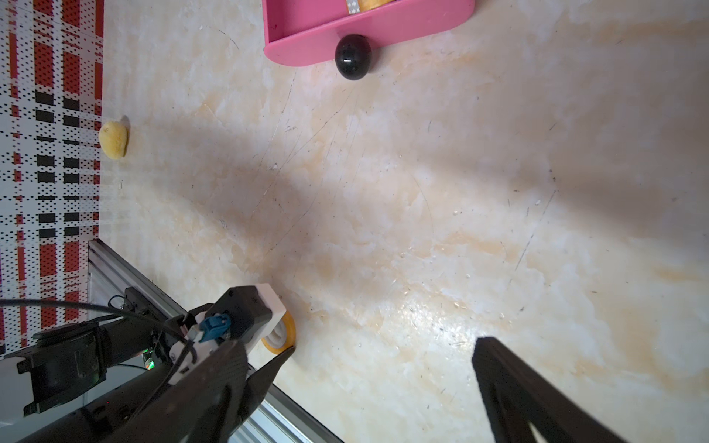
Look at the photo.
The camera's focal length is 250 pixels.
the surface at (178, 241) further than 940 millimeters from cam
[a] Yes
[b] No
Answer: b
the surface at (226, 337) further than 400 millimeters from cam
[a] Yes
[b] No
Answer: b
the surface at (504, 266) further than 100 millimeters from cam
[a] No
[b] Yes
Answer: b
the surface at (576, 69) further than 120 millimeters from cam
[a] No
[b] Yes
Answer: b
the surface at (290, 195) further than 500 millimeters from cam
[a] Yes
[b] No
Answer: b
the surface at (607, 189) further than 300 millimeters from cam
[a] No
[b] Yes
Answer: a
